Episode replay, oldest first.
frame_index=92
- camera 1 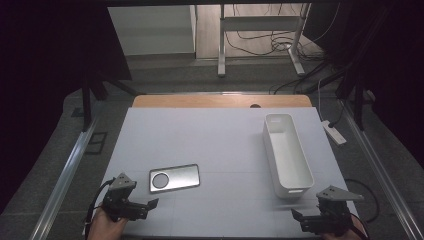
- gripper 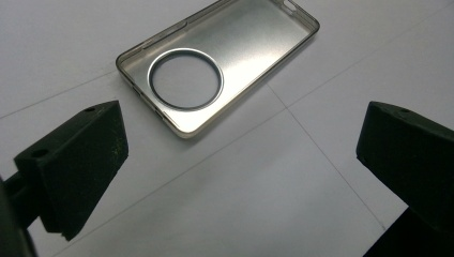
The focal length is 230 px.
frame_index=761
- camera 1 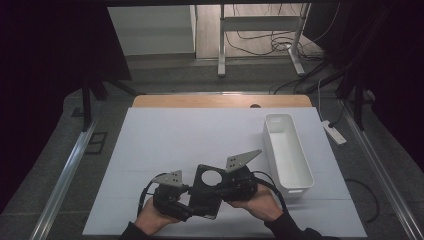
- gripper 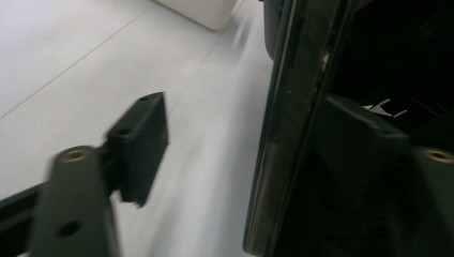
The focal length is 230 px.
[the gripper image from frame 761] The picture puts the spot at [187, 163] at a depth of 18.7 centimeters.
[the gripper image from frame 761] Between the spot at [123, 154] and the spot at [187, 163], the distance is 11.8 centimeters.
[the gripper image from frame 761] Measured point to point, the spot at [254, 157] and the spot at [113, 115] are 12.6 centimeters apart.
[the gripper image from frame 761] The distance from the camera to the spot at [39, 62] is 18.8 centimeters.
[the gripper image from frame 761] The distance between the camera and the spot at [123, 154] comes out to 7.1 centimeters.
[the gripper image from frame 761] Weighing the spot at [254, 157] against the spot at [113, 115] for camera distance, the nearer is the spot at [113, 115].
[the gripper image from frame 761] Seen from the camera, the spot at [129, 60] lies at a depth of 22.6 centimeters.
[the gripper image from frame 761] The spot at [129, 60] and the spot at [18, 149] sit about 11.9 centimeters from each other.
